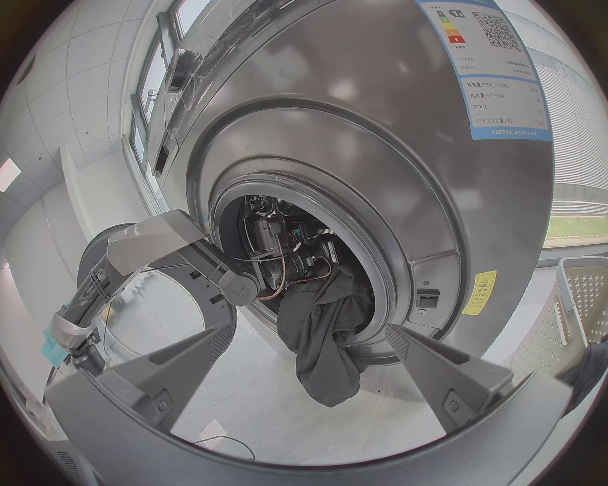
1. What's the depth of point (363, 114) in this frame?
81 millimetres
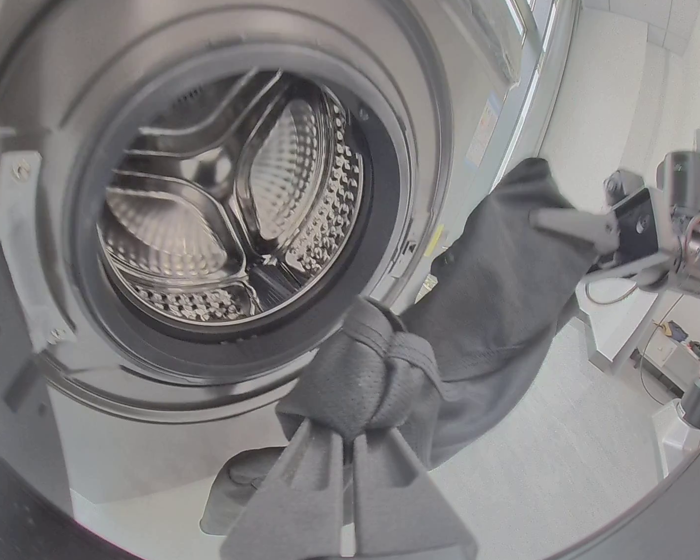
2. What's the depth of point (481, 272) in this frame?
143 millimetres
